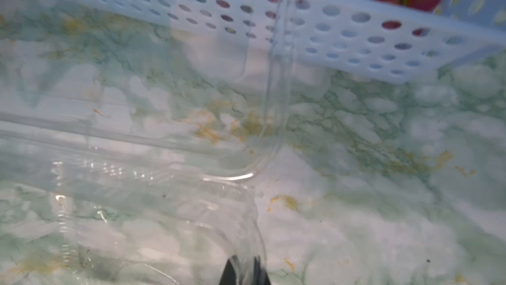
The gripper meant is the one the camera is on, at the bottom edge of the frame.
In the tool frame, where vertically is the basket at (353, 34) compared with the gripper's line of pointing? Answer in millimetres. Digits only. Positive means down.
-80
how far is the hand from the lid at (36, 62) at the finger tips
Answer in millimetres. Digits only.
233
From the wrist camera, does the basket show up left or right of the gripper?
right
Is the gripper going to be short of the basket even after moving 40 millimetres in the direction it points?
Yes.
